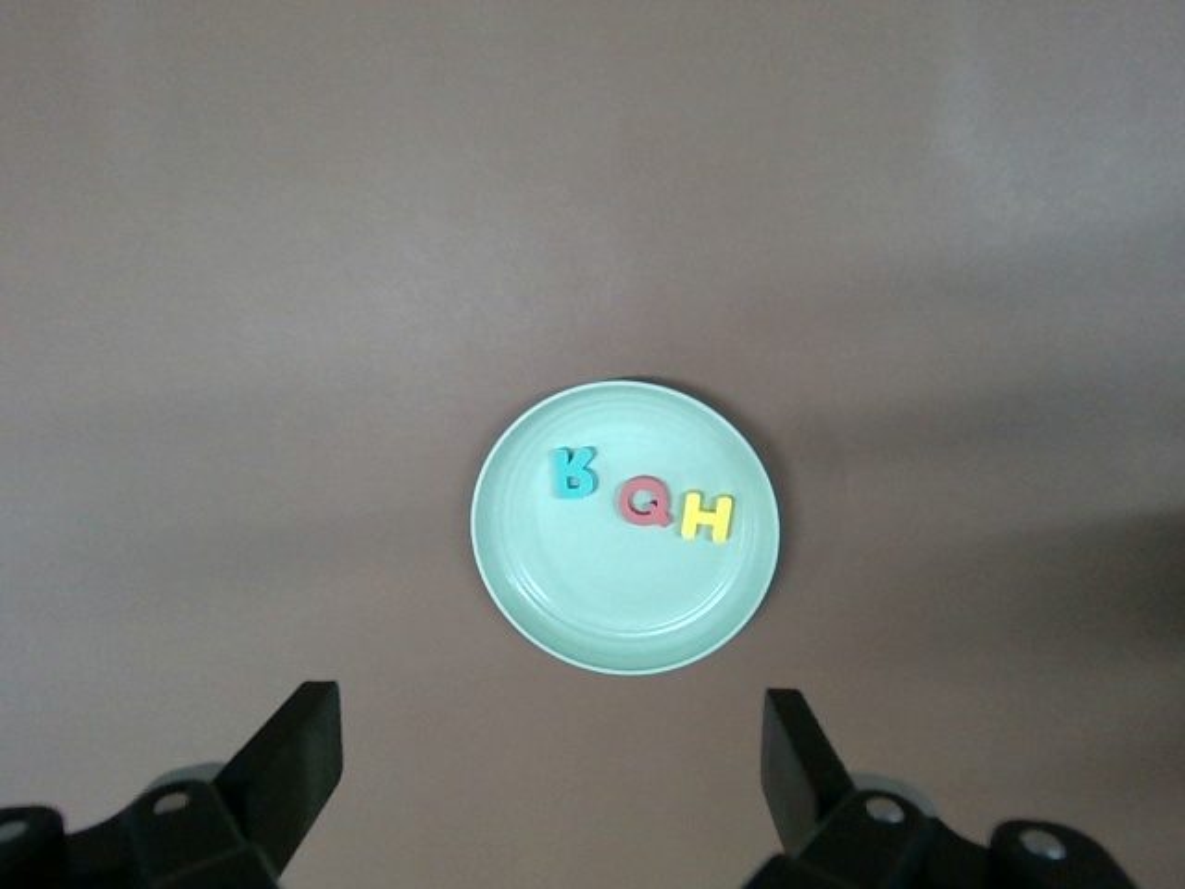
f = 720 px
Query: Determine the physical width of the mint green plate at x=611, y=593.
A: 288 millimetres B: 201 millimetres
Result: B
